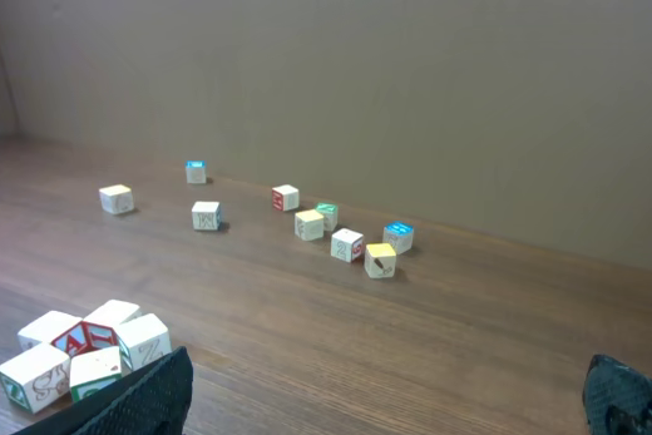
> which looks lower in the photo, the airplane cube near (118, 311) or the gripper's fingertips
The gripper's fingertips.
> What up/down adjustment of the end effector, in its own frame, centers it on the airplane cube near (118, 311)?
Down 13.5 centimetres.
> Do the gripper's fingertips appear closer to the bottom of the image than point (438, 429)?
No.
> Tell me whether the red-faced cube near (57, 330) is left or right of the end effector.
Left.
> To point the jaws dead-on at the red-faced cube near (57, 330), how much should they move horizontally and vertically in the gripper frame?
Left 25.7 centimetres, down 13.3 centimetres.
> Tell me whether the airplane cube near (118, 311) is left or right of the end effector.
Left.
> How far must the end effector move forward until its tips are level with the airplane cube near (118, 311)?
20.3 centimetres.
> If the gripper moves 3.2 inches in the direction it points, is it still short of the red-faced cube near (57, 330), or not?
Yes.
